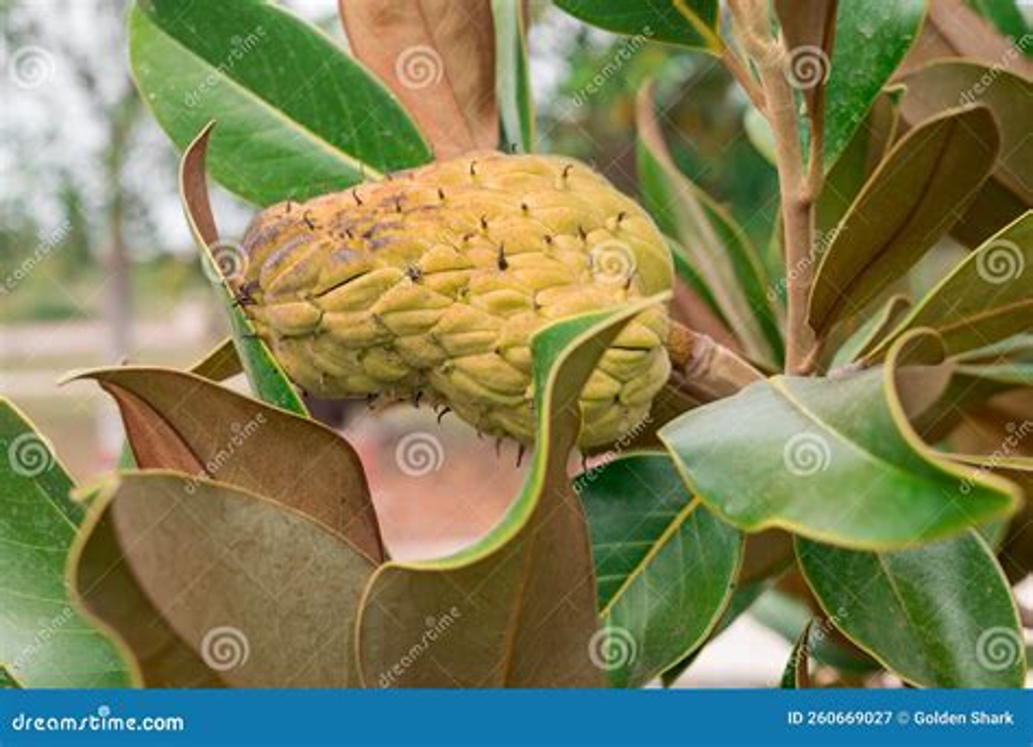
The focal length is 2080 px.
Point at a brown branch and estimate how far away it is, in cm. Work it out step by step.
Position in the image: (707, 366)
Endpoints: (667, 345), (744, 386)
Size in the image = √((744 - 667)² + (386 - 345)²) = 87 px
Physical size ≈ 2.1 cm
Distance = focal length · physical size / size in the image = 2080 · 2.1 / 87 = 50.2 cm
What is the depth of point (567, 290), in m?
0.47
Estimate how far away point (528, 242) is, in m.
0.48
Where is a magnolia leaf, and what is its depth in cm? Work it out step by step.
Position in the image: (511, 567)
Endpoints: (450, 684), (628, 305)
Size in the image = √((628 - 450)² + (684 - 305)²) = 419 px
Physical size ≈ 8.5 cm
Distance = focal length · physical size / size in the image = 2080 · 8.5 / 419 = 42.2 cm
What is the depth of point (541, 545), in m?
0.42
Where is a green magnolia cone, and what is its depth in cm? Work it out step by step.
Position in the image: (463, 288)
Endpoints: (240, 279), (667, 288)
Size in the image = √((667 - 240)² + (288 - 279)²) = 427 px
Physical size ≈ 9.8 cm
Distance = focal length · physical size / size in the image = 2080 · 9.8 / 427 = 47.7 cm
